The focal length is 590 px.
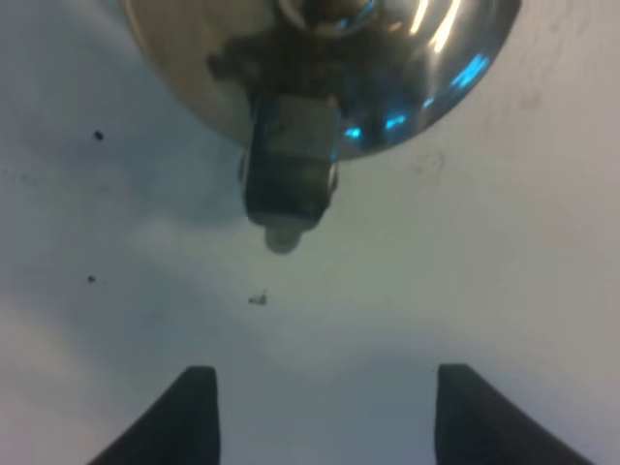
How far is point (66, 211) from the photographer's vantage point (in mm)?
225

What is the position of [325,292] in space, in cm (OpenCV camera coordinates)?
(0.7, 2.6, 24.1)

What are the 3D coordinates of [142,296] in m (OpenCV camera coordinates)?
(-0.068, 0.027, 0.242)

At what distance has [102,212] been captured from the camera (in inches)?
8.86

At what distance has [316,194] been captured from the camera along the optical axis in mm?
121

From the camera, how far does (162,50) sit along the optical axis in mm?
116

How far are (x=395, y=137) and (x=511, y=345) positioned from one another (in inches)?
6.22

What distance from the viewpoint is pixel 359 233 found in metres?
0.229

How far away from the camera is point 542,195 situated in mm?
220

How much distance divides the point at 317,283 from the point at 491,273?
0.228 feet

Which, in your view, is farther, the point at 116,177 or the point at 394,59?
the point at 116,177

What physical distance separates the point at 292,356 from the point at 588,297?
124mm

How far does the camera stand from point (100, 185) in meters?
0.220

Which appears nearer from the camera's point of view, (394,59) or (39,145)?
(394,59)

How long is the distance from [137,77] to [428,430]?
0.657 ft

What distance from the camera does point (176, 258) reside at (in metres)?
0.233
